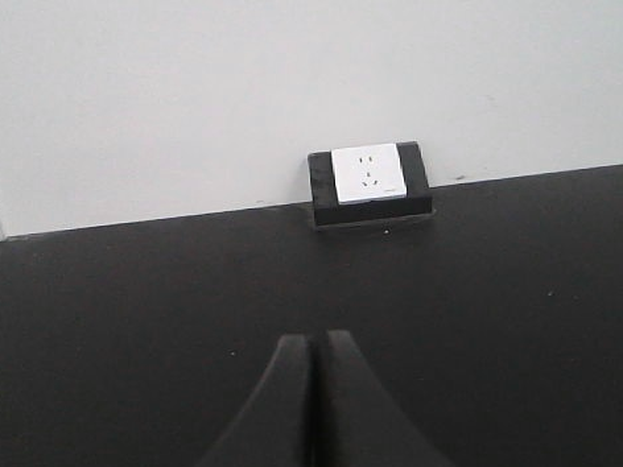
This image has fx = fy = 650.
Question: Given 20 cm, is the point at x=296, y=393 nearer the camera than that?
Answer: yes

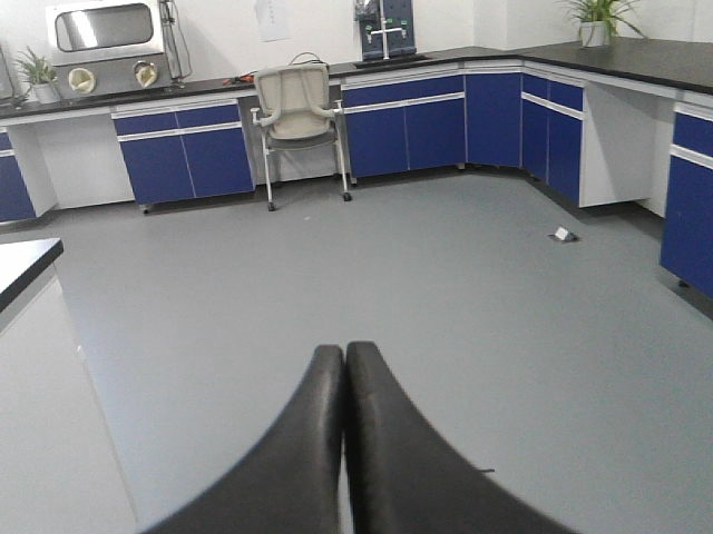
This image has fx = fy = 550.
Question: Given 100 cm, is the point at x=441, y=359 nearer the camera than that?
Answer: no

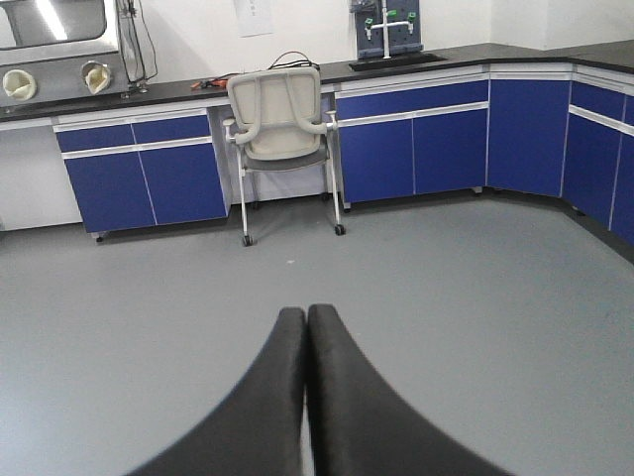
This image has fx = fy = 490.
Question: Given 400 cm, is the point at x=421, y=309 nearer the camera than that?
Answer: yes

